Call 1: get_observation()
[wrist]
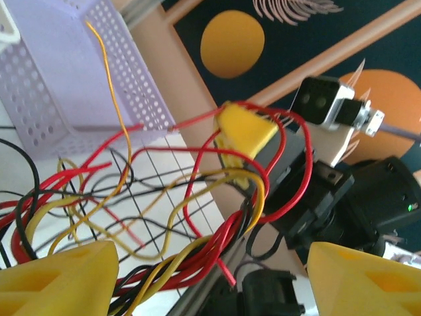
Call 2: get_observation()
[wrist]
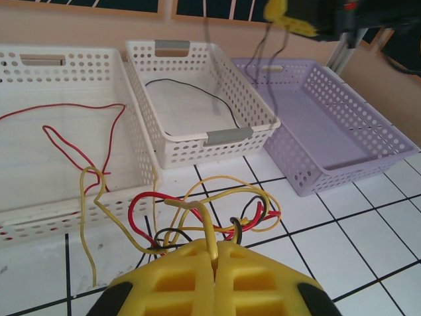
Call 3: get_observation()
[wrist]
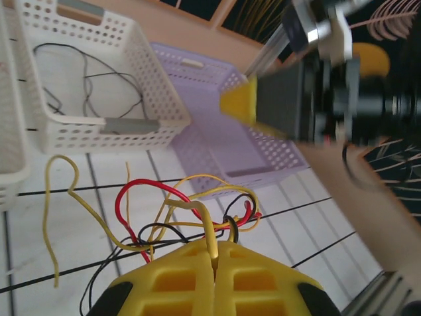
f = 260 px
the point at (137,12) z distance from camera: 59.8cm.
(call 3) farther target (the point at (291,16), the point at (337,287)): The point at (337,287).
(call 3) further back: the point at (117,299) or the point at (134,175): The point at (134,175).
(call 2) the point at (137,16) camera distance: 56.7cm.
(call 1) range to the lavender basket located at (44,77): 27.4cm.
